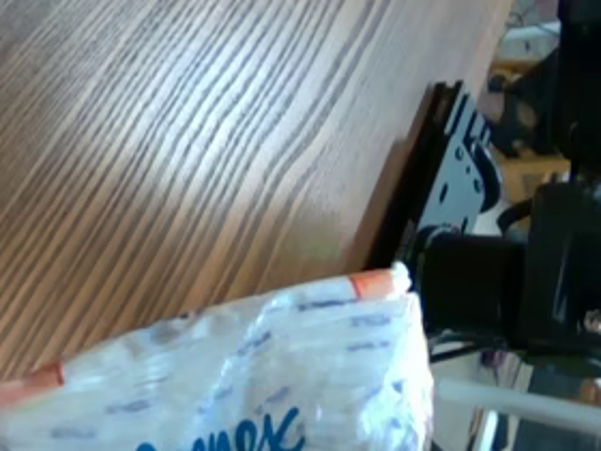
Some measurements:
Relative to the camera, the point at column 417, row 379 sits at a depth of 84 mm.
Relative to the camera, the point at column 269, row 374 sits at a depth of 78 mm.
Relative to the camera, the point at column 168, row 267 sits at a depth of 323 mm.
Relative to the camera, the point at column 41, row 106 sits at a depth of 263 mm.
